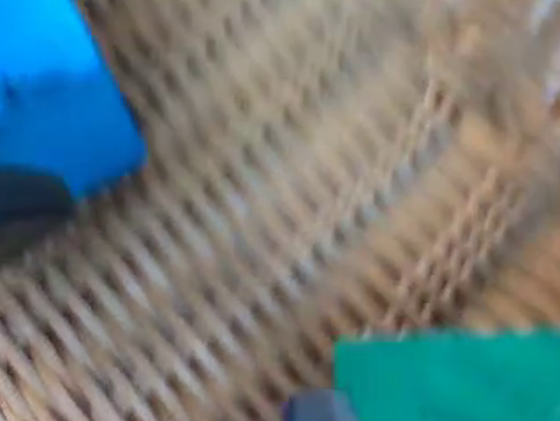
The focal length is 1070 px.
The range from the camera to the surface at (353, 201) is 21.8 cm.
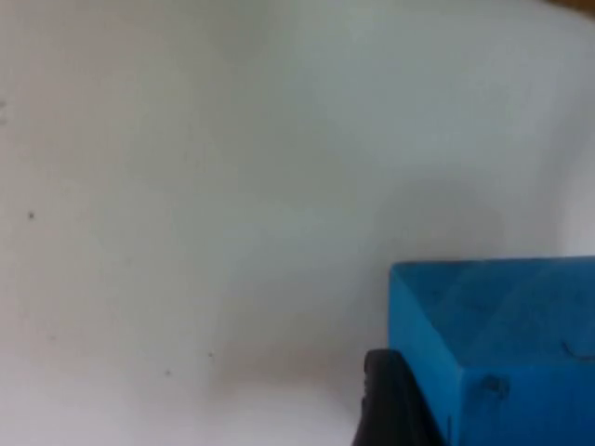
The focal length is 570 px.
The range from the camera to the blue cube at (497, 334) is 9.2 cm.
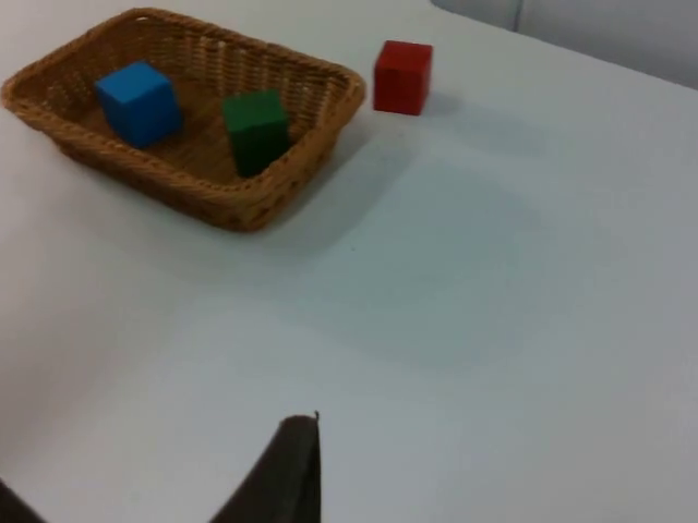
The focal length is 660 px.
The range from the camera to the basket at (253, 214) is 53.2 cm.
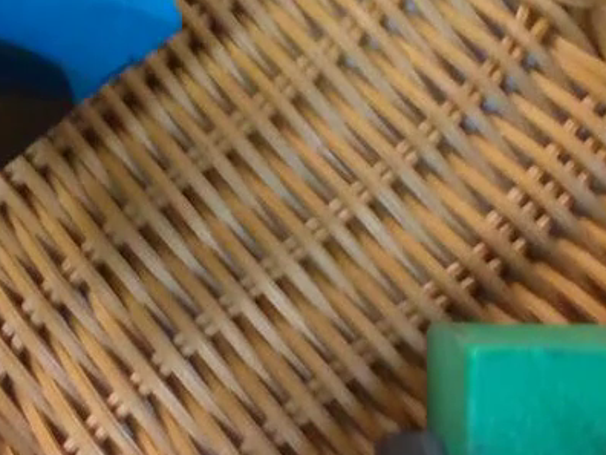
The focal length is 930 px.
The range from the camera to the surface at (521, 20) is 17.7 cm.
